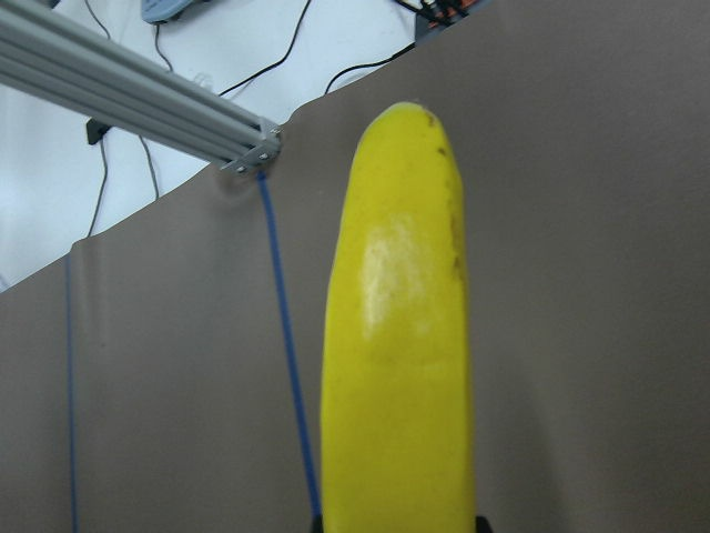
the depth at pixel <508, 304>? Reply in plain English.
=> The picture puts pixel <508, 304> at a depth of 355 millimetres.
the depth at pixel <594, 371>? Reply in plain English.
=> The picture puts pixel <594, 371> at a depth of 319 millimetres.
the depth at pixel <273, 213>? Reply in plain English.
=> The picture puts pixel <273, 213> at a depth of 497 millimetres.
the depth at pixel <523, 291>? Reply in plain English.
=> The picture puts pixel <523, 291> at a depth of 351 millimetres.
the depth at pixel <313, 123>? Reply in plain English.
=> The picture puts pixel <313, 123> at a depth of 483 millimetres.
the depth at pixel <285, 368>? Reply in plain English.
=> The picture puts pixel <285, 368> at a depth of 461 millimetres.
